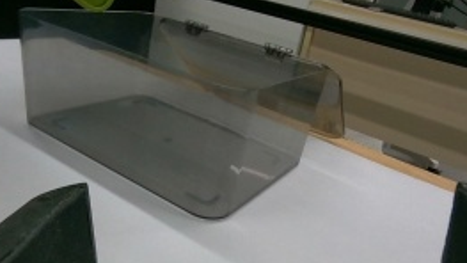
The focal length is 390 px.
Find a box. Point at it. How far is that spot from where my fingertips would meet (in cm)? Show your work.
Where the fingertips would meet: at (265, 203), depth ≈ 11.2 cm
Box: at (187, 105), depth ≈ 24.8 cm
Forward = object depth - fingertip depth = 24.8 - 11.2 = 13.6 cm
Right of the fingertips ≈ -4.0 cm
Down from the fingertips ≈ -5.3 cm
Straight-line distance = √(forward² + right² + down²) = √(13.6² + (-4.0)² + (-5.3)²) = 15.1 cm
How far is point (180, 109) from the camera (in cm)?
25.3
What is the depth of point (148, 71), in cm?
25.6
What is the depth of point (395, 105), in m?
1.39
